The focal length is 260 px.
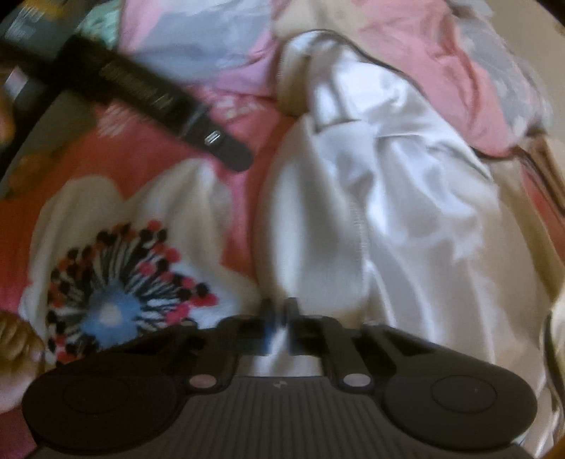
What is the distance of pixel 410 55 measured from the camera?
0.309m

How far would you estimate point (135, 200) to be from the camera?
17.7 cm

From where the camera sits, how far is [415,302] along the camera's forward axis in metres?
0.176

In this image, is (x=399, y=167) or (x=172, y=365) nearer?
(x=172, y=365)

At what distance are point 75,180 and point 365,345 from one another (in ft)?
0.799

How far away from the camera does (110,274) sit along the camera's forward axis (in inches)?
5.78

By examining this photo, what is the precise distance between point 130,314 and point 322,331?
0.121 m

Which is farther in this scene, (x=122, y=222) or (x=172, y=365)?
(x=122, y=222)

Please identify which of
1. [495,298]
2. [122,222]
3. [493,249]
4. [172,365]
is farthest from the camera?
[493,249]

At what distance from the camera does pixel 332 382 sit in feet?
0.202

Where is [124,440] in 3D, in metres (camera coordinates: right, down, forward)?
(-0.031, 0.038, 0.032)

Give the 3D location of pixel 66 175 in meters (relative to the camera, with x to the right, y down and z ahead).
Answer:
(-0.195, -0.060, 0.169)

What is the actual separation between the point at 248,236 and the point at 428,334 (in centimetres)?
15.2

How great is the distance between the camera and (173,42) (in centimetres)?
24.0

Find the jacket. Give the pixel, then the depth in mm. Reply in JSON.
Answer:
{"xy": [388, 198], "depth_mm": 226}

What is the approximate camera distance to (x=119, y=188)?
7.10 inches

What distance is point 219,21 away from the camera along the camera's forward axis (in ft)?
0.775

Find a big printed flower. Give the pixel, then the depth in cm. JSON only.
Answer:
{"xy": [117, 282], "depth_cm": 14.6}

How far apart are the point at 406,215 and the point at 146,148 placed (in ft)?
0.803
